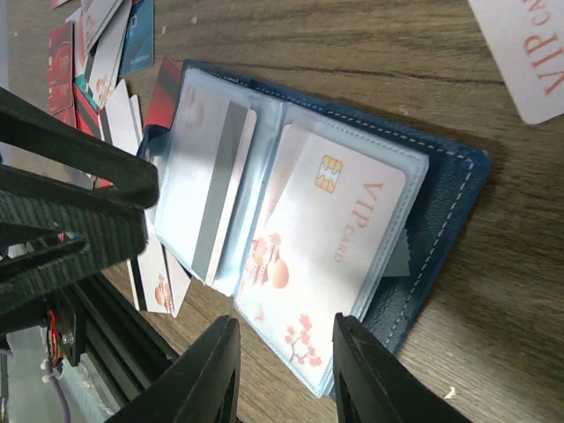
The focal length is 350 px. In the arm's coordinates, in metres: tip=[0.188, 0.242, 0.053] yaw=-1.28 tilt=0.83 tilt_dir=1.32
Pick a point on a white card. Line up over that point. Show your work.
White card: at (523, 30)
Where the gripper would land: (345, 309)
Offset right in the picture ≈ 0.046 m
Offset up in the picture ≈ 0.082 m
Picture right, in the arm's axes = (cos(yaw), sin(yaw)) = (cos(-1.28), sin(-1.28)) = (0.287, -0.958)
Picture up, in the arm's axes = (-sin(yaw), cos(yaw)) = (0.958, 0.287)
Move = offset right * picture right + offset up * picture up = 0.046 * (0.287, -0.958) + 0.082 * (0.958, 0.287) = (0.092, -0.021) m
Goal = tip + move = (0.188, 0.242) + (0.092, -0.021) = (0.280, 0.221) m
Length of the move = sqrt(0.092^2 + (-0.021)^2) = 0.094 m
Lined up before the move (within 0.02 m)? 0.094 >= 0.02, so no
